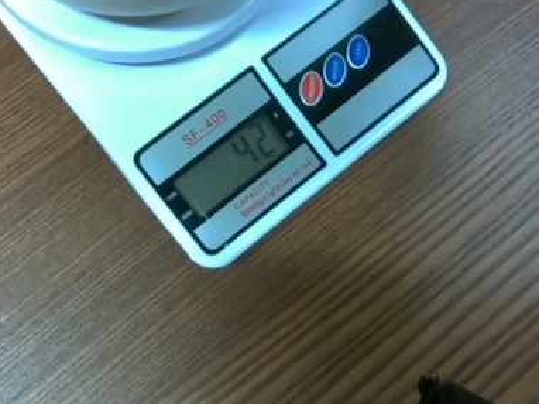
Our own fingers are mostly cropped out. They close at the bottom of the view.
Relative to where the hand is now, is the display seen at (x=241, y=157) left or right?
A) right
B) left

A) right

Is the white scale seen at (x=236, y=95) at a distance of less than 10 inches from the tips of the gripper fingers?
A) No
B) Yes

B) Yes

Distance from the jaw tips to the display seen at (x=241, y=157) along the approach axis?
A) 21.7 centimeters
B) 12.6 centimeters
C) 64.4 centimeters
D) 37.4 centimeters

B) 12.6 centimeters

